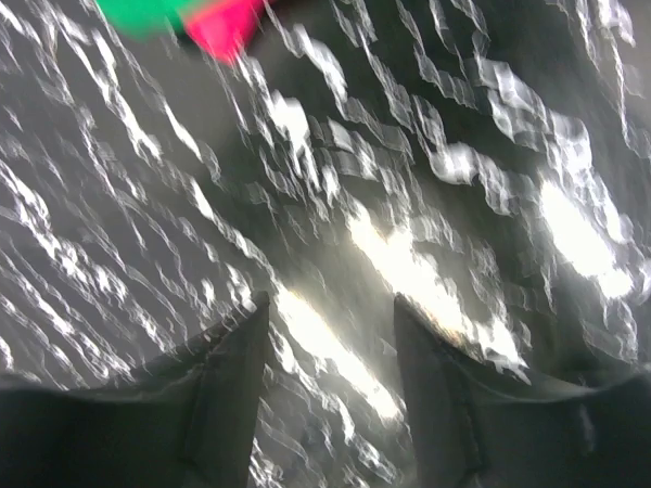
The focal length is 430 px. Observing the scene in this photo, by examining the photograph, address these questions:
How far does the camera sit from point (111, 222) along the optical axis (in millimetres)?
472

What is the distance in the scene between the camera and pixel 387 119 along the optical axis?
32.5cm

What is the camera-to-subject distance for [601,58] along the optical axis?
263 mm

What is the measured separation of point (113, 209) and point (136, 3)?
239 mm

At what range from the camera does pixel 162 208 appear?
0.438 metres

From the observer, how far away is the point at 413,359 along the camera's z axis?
106 mm

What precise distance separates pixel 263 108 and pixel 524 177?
0.705 ft

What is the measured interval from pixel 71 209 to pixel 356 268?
1.120 ft

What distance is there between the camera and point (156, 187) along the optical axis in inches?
16.98

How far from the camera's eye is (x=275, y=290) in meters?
0.422

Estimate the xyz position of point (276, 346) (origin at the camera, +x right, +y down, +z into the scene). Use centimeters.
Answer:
(-5.2, 10.8, 44.8)

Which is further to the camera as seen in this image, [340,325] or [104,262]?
[104,262]

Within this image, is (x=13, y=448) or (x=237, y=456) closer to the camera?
(x=13, y=448)

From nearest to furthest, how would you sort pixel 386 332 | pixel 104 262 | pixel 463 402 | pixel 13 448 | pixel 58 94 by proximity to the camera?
pixel 13 448 < pixel 463 402 < pixel 386 332 < pixel 58 94 < pixel 104 262

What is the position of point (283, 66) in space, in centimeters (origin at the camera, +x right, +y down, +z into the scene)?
(-3.3, -14.1, 34.0)

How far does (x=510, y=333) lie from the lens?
0.350 metres

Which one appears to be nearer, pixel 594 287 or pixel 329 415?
pixel 594 287

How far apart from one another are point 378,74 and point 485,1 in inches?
3.31

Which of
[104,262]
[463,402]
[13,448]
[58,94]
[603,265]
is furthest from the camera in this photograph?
[104,262]

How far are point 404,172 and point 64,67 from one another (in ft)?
1.148

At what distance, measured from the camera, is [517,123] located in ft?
0.963

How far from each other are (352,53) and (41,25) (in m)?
0.315

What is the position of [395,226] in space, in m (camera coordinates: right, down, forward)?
(0.058, -0.015, 0.353)
